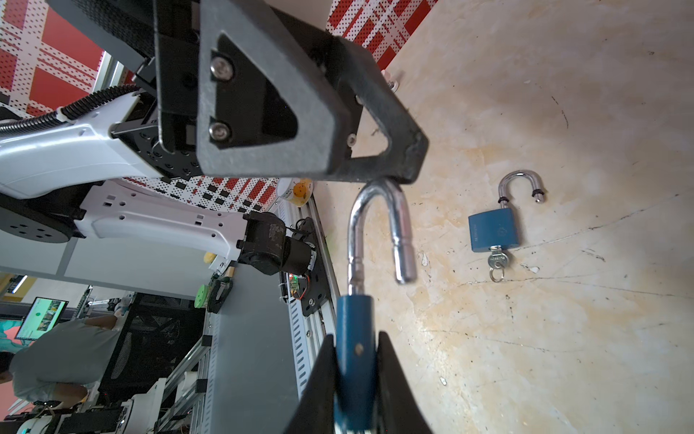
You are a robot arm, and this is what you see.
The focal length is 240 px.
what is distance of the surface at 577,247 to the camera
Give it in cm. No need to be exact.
Around 22cm.
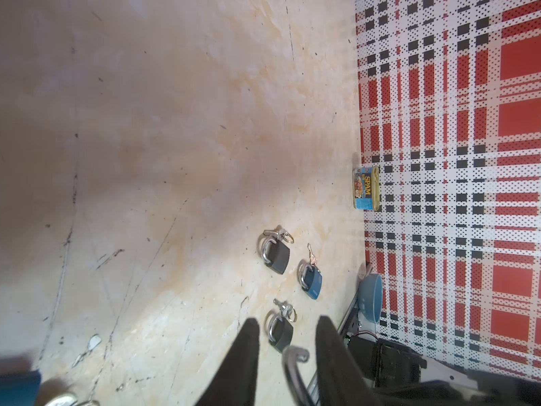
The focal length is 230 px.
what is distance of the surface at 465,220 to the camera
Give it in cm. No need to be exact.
Around 55cm.
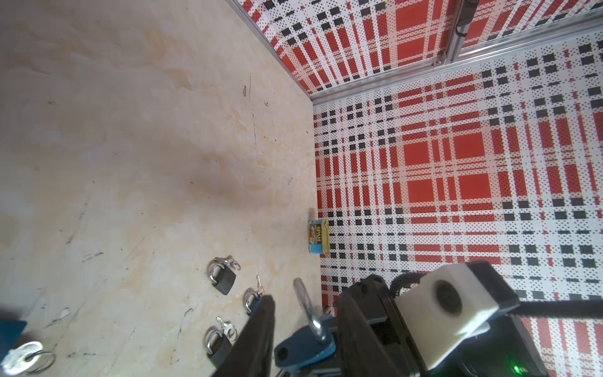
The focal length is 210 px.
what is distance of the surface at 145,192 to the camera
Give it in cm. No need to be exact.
Around 25cm.
